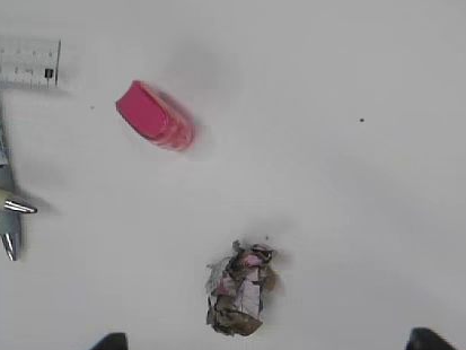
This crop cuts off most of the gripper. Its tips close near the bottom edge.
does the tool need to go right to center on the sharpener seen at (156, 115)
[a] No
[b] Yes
a
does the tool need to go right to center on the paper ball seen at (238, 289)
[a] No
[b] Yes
a
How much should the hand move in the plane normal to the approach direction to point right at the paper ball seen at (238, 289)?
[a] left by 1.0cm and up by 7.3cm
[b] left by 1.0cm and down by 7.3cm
b
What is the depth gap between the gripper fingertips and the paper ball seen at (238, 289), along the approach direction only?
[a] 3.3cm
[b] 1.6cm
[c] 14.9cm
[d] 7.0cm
c
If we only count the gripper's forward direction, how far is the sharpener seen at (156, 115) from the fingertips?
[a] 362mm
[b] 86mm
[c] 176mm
c
